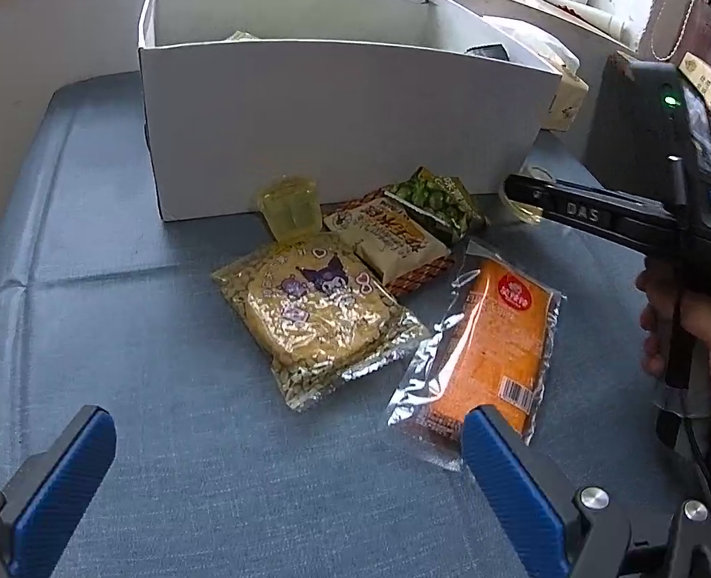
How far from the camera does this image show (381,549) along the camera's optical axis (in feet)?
0.53

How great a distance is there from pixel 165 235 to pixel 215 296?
0.06m

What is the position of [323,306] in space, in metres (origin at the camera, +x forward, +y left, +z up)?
(0.217, 0.017, -0.009)

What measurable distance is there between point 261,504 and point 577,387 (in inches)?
7.88

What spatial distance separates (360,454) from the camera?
0.19 meters

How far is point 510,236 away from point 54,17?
494mm

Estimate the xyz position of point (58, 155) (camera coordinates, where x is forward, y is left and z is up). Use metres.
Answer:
(0.273, 0.243, 0.113)

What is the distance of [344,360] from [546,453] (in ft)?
0.42

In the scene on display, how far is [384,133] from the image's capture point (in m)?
0.26

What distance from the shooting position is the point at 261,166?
0.24 m

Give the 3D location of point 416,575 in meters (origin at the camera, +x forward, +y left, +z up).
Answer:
(0.158, -0.032, -0.128)

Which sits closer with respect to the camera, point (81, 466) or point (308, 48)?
point (81, 466)

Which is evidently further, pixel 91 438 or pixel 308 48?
pixel 308 48

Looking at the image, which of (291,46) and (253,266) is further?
(253,266)

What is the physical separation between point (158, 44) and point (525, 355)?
39.4 cm

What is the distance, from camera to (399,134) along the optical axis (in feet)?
0.85

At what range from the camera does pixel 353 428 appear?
19.6 cm

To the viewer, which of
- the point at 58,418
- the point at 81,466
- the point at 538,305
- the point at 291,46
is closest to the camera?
the point at 81,466

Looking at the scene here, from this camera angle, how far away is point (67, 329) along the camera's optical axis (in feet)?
0.62

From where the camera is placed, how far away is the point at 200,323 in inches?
8.36

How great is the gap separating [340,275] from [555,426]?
0.509 feet

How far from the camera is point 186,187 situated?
23.6cm

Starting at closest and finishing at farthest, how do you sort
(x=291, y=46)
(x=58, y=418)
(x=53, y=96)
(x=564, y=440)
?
(x=58, y=418), (x=291, y=46), (x=564, y=440), (x=53, y=96)
